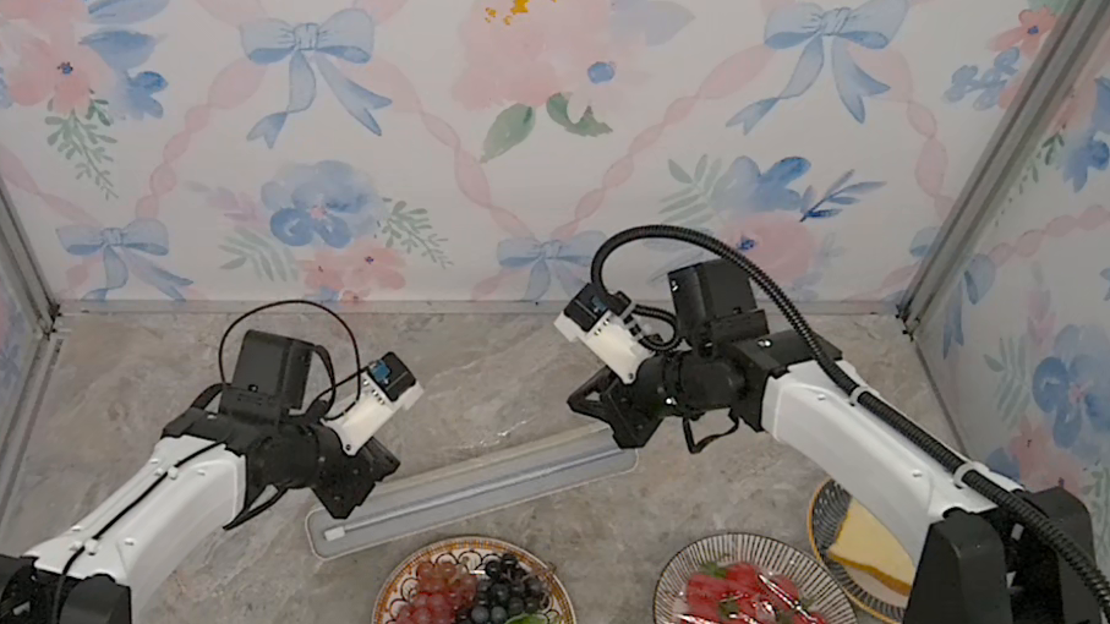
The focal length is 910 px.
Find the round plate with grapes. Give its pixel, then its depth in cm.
(468, 623), 90.1 cm
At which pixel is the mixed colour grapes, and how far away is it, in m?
(464, 623), 0.902 m
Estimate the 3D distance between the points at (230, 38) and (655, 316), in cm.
54.6
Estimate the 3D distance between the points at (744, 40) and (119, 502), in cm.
81.5
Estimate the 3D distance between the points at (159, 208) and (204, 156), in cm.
10.7
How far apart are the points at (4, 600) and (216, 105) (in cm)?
71.3
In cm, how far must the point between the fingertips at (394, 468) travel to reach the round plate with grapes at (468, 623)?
16.9
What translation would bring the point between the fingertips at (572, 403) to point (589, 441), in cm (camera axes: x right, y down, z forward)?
2.4, 4.0, 3.7
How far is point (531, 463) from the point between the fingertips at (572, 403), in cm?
8.0
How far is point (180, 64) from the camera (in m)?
1.005
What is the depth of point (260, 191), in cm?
113.0
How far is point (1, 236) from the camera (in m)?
1.137
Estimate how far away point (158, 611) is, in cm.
95.2
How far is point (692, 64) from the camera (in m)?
1.003
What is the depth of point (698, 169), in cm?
111.3
